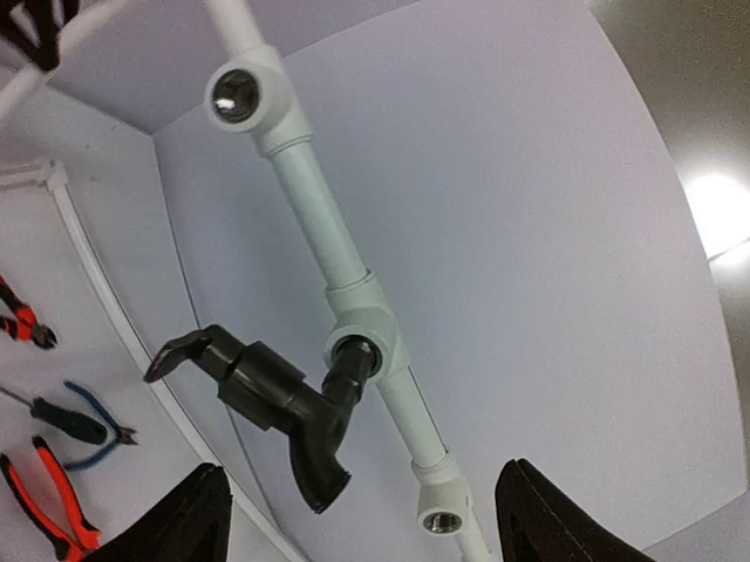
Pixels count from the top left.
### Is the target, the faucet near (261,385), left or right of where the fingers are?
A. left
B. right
A

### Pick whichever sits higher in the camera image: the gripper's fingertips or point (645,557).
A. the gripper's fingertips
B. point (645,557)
A

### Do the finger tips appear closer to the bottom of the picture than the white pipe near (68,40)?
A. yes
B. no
A

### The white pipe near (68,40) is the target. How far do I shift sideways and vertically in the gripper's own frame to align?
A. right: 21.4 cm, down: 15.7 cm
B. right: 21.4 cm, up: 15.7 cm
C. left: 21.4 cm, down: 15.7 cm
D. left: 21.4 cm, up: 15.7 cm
D

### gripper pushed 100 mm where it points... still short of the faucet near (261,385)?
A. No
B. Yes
A

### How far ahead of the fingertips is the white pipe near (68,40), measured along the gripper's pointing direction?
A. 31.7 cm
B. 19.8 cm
B

